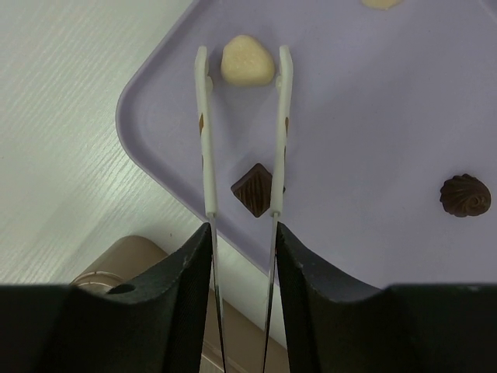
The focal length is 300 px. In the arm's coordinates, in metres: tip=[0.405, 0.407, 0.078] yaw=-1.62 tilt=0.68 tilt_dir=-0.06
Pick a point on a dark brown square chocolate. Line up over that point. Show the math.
Dark brown square chocolate: pixel (251, 189)
Where the gripper would land: (242, 206)
Offset right in the picture ≈ 0.004 m
Offset up in the picture ≈ 0.011 m
Picture right, in the arm's axes = (cos(yaw), sin(yaw)) = (cos(-1.62), sin(-1.62)) = (-0.049, -0.999)
Picture up, in the arm's axes = (-sin(yaw), cos(yaw)) = (0.999, -0.049)
Move = offset right × picture right + offset up × picture up = 0.004 × (-0.049, -0.999) + 0.011 × (0.999, -0.049) = (0.011, -0.005) m
Target = tip + move = (0.405, 0.407) + (0.011, -0.005) = (0.416, 0.402) m
Distance to move = √(0.011² + (-0.005)²) = 0.012 m
Already lined up (within 0.02 m)? 0.012 < 0.02, so yes
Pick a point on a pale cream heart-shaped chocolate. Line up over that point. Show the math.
Pale cream heart-shaped chocolate: pixel (247, 64)
Where the gripper would land: (242, 206)
Offset right in the picture ≈ 0.003 m
Offset up in the picture ≈ 0.086 m
Picture right, in the arm's axes = (cos(yaw), sin(yaw)) = (cos(-1.62), sin(-1.62)) = (-0.049, -0.999)
Picture up, in the arm's axes = (-sin(yaw), cos(yaw)) = (0.999, -0.049)
Move = offset right × picture right + offset up × picture up = 0.003 × (-0.049, -0.999) + 0.086 × (0.999, -0.049) = (0.086, -0.007) m
Target = tip + move = (0.405, 0.407) + (0.086, -0.007) = (0.491, 0.400) m
Distance to move = √(0.086² + (-0.007)²) = 0.086 m
Already lined up (within 0.02 m)? 0.086 ≥ 0.02, so no
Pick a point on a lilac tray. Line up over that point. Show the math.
Lilac tray: pixel (394, 116)
Where the gripper would land: (242, 206)
Offset right in the picture ≈ 0.098 m
Offset up in the picture ≈ 0.057 m
Picture right, in the arm's axes = (cos(yaw), sin(yaw)) = (cos(-1.62), sin(-1.62)) = (-0.049, -0.999)
Picture up, in the arm's axes = (-sin(yaw), cos(yaw)) = (0.999, -0.049)
Move = offset right × picture right + offset up × picture up = 0.098 × (-0.049, -0.999) + 0.057 × (0.999, -0.049) = (0.052, -0.101) m
Target = tip + move = (0.405, 0.407) + (0.052, -0.101) = (0.457, 0.306) m
Distance to move = √(0.052² + (-0.101)²) = 0.114 m
Already lined up (within 0.02 m)? 0.114 ≥ 0.02, so no
